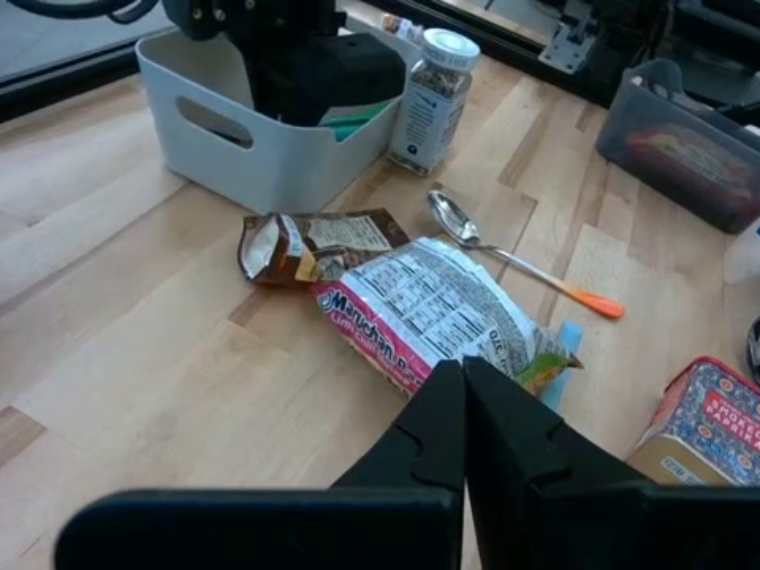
Pulling a string tight with the spice jar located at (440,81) as the anchor and the noodle packet located at (300,247) as the far end, which way does it stretch in the image, left or right? left
A sideways reach starts at the noodle packet located at (300,247) and ends at the spice jar. Which image direction is that, right or left? right
